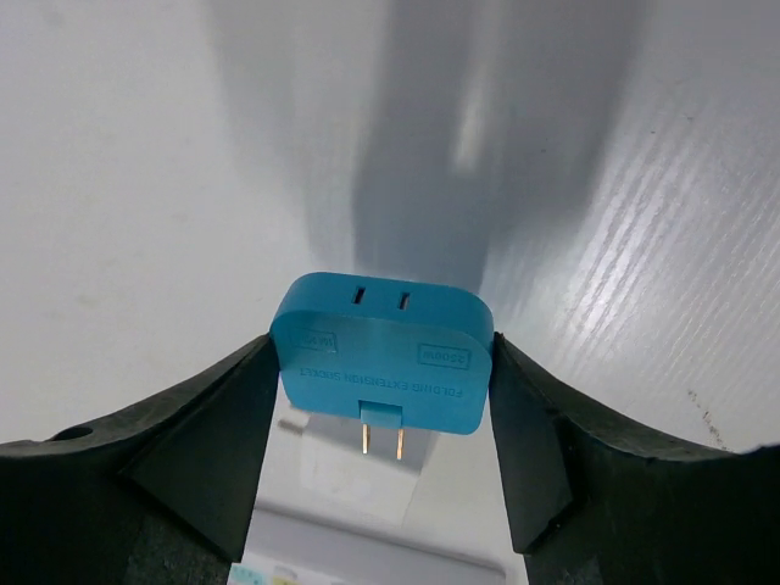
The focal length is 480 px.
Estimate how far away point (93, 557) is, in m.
0.064
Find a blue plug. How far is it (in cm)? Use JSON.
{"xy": [391, 354], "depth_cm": 13.1}
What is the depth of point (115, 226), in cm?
20.6
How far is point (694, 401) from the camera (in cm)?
17.6
